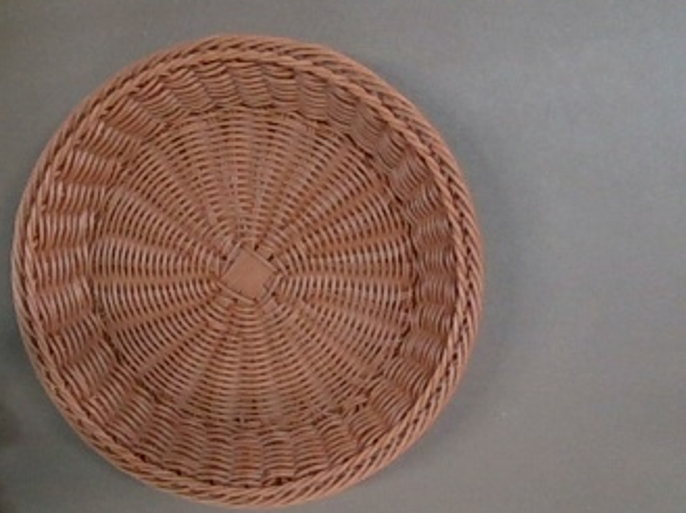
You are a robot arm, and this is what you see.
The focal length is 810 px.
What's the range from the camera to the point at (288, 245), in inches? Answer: 21.0
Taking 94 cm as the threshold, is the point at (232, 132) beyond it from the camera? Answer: No.
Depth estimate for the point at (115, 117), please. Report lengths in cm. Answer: 50.1
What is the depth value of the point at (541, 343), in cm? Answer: 55.4
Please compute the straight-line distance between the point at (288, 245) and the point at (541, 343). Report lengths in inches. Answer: 7.2
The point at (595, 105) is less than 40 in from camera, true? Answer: Yes.
